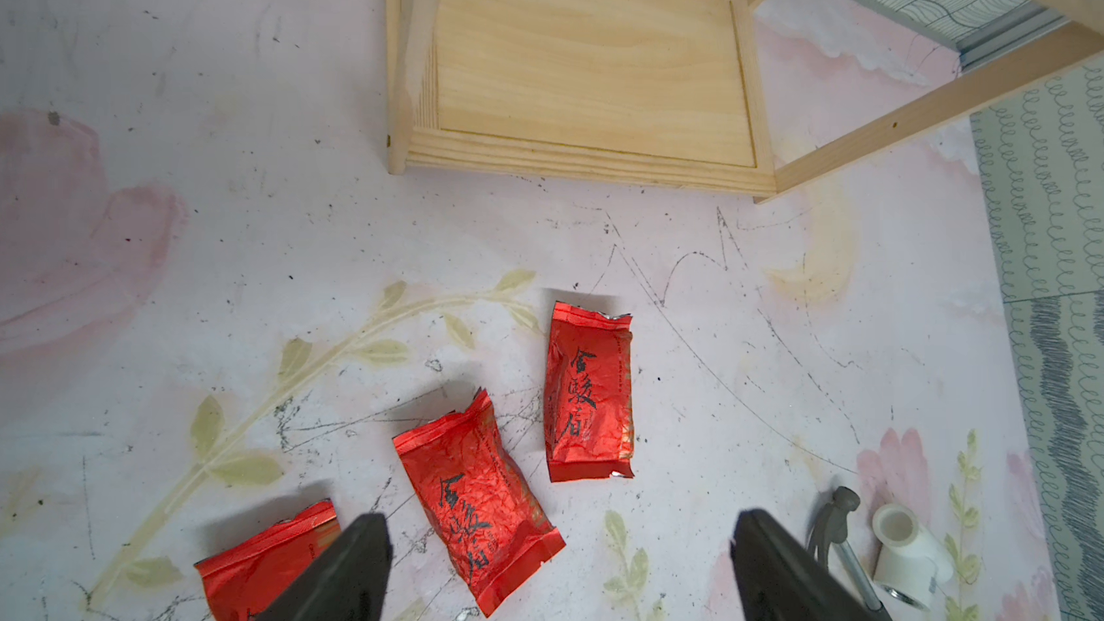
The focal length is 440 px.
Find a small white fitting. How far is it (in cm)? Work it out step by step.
Pixel: (916, 563)
Endpoints: (878, 583), (930, 532)
Size in pixels = sqrt((930 - 878)^2 + (583 - 532)^2) = 73 px
True size: about 5.6 cm
Depth = focal length * true size / size in pixels = 440 * 5.6 / 73 = 33.8 cm
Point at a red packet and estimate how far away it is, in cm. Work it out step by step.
Pixel: (485, 514)
Endpoints: (439, 419), (523, 581)
Size in pixels = sqrt((523 - 439)^2 + (581 - 419)^2) = 182 px
True size: about 9.3 cm
Depth = focal length * true size / size in pixels = 440 * 9.3 / 182 = 22.5 cm
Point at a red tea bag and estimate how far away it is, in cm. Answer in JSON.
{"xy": [245, 577], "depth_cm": 19.7}
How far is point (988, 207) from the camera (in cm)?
61.6
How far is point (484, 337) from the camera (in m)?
0.271
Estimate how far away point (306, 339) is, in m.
0.231
